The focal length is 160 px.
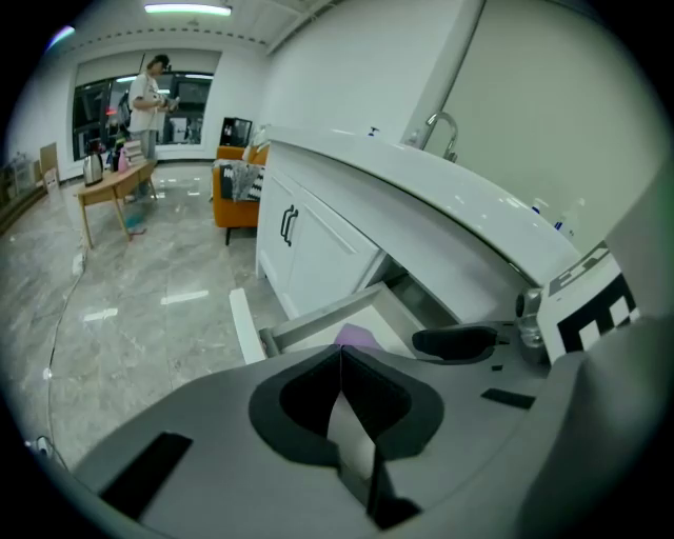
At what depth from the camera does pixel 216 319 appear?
620 millimetres

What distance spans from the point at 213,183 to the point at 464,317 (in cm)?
119.1

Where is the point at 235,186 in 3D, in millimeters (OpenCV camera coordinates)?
(-601, -464, 756)

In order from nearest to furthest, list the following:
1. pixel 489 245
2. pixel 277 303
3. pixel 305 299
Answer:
pixel 489 245, pixel 305 299, pixel 277 303

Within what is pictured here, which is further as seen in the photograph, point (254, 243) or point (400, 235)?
point (254, 243)

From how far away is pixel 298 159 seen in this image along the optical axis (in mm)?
375

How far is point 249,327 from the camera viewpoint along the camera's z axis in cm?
12.1

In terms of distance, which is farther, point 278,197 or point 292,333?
point 278,197

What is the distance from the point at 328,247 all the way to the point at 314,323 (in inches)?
6.90

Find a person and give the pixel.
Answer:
(147, 90)

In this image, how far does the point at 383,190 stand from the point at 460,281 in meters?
0.165

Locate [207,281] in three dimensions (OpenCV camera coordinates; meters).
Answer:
(-0.741, 0.077, 0.740)

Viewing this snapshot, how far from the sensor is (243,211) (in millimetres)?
894

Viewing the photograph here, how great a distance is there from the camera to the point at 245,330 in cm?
12.0

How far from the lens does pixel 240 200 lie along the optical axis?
0.826m

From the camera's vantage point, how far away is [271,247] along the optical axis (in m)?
0.620

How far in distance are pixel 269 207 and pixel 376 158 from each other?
0.524 m

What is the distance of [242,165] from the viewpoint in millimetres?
744
